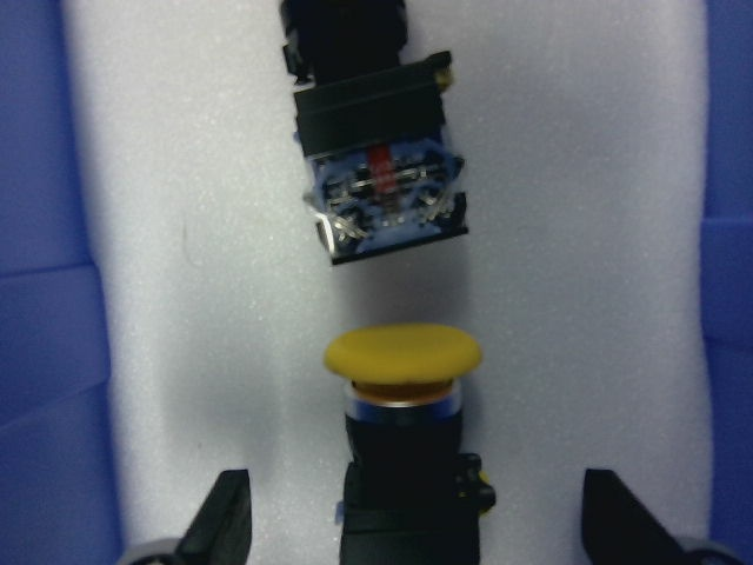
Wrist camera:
Input: How much must you move, and which ways, to put your fingers on the yellow button in m?
Output: Go 0.008 m to the left, 0.043 m up and 0.022 m back.
